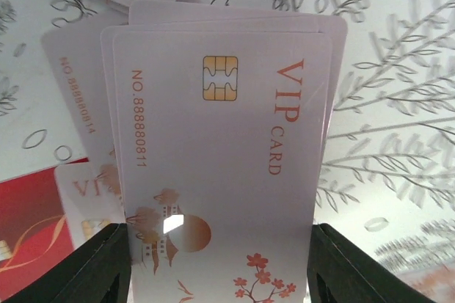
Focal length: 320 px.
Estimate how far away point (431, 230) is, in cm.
11.6
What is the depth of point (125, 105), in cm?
8.3
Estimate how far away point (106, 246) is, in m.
0.079
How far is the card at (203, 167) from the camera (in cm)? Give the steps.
True size ≈ 5.3 cm
Opposite edges: (122, 167), (313, 167)
Size in pixels = 313 − 122 = 191 px
Distance = focal length × true size / size in pixels = 320 × 5.3 / 191 = 8.9 cm
